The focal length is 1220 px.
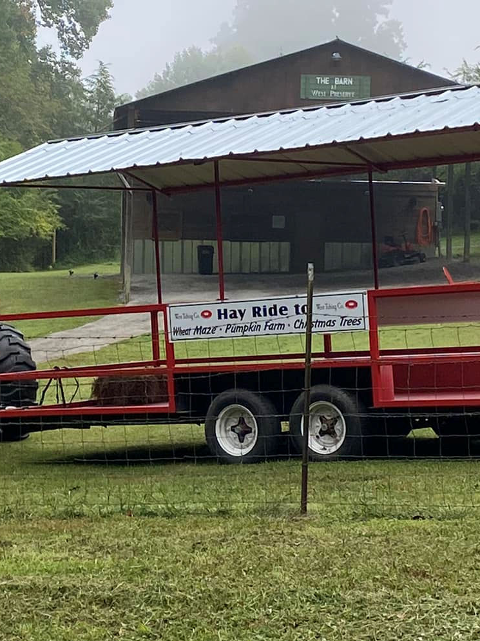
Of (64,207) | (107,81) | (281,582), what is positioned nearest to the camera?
(281,582)

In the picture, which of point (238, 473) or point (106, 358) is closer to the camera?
point (238, 473)

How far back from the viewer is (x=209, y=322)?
10.4 m

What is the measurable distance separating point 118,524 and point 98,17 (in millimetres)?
58712

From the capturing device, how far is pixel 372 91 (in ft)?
114

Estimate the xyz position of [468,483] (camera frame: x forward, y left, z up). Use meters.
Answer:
(8.72, -1.59, -1.14)

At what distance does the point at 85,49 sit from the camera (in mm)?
63364

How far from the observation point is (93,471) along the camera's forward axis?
10700mm

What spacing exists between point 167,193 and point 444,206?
29656 millimetres

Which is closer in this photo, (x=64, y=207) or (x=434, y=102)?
(x=434, y=102)

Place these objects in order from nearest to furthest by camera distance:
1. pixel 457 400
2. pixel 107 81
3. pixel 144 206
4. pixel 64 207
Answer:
pixel 457 400, pixel 144 206, pixel 64 207, pixel 107 81

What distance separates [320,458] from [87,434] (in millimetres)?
4275

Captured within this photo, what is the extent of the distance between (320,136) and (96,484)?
3.46 meters

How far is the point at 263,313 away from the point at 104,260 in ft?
126

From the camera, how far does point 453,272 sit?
1193 inches

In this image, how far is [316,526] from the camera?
7.22 metres

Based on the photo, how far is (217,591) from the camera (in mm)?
5897

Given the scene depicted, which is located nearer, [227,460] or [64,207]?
[227,460]

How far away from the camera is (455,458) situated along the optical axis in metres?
10.1

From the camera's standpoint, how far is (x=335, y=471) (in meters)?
9.44

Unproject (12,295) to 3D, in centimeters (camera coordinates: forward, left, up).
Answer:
(3033, 567, 64)

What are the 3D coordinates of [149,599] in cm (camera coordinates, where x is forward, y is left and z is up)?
(586, 43, -131)

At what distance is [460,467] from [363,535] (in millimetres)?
2982
